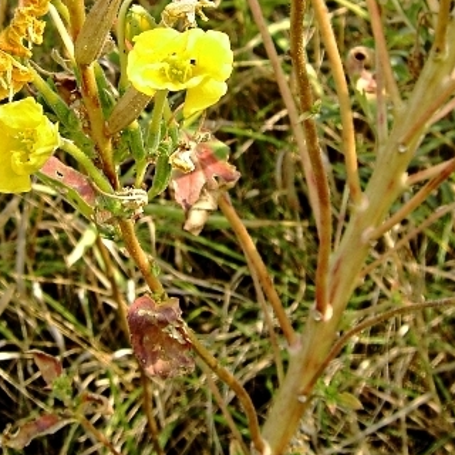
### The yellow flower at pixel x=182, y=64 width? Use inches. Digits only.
1.1

